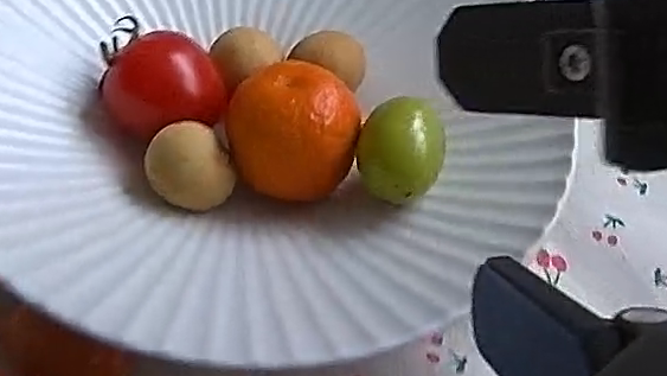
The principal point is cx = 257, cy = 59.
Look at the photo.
1. Determine the 3D coordinates of the mandarin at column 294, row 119 in the camera frame, defined as x right, y down, z forward, and express them in centimetres.
(2.1, 1.7, 26.3)
